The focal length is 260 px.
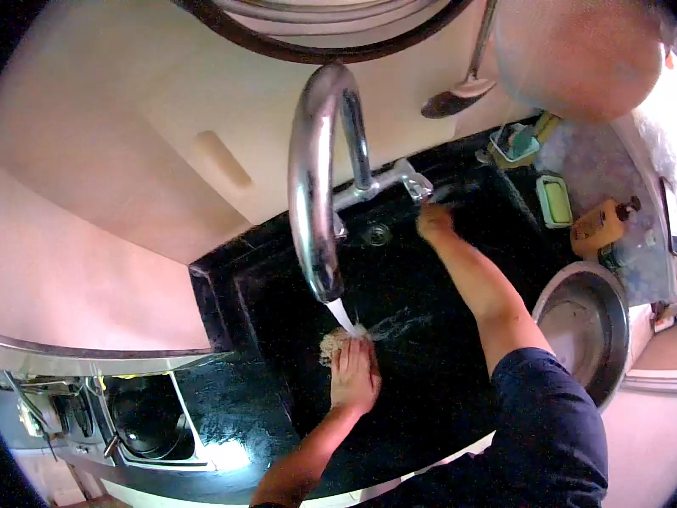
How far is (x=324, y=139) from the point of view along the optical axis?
125 millimetres

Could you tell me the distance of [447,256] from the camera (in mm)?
436

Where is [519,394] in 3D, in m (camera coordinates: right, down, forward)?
(0.193, 0.154, 0.199)

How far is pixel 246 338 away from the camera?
0.50m

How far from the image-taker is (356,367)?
0.48 m

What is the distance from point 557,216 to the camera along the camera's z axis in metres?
0.43

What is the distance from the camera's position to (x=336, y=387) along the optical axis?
1.554 ft

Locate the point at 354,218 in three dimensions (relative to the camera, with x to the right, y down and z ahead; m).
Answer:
(0.040, -0.092, 0.666)

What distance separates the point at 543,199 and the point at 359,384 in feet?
1.87

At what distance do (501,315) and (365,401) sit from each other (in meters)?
0.31

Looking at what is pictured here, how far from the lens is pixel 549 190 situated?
43.8 centimetres

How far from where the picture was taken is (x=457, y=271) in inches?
15.84

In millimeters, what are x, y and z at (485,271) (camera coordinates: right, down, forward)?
(226, 27, 355)

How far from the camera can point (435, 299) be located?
55.2 centimetres

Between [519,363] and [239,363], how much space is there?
19.84 inches
